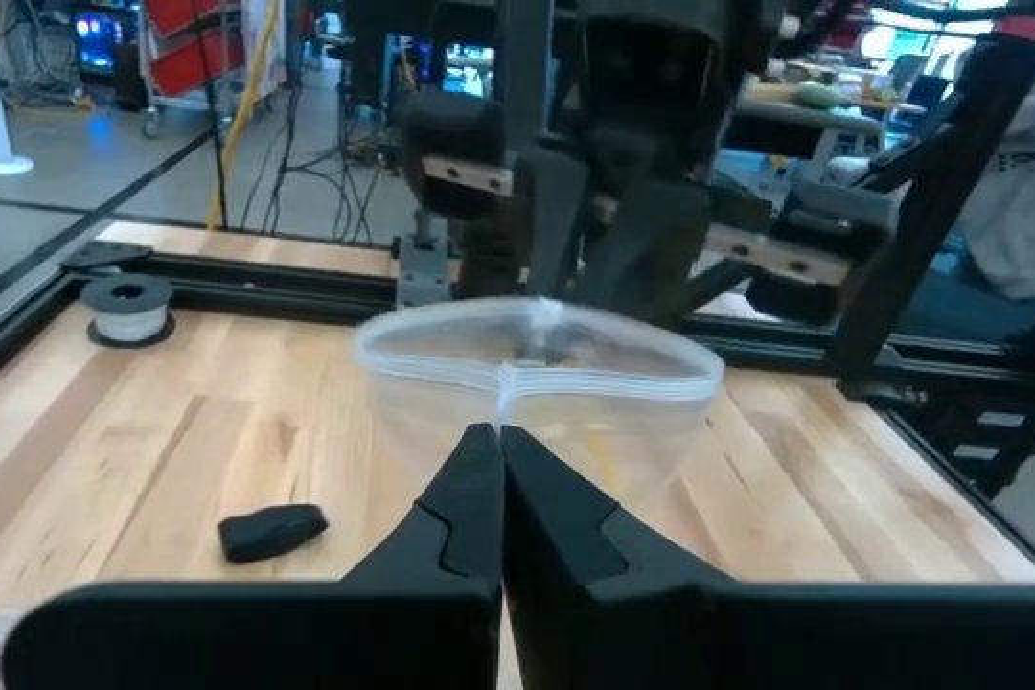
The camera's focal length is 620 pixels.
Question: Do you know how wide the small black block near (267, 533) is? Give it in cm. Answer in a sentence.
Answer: For the small black block near (267, 533), the width is 2.5 centimetres.

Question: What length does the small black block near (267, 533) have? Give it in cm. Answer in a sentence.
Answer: Measured end to end, the small black block near (267, 533) is approximately 5.4 centimetres.

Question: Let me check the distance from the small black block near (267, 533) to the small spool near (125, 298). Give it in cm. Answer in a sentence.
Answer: Taking depth into account, the small black block near (267, 533) and the small spool near (125, 298) are 27.0 centimetres apart.

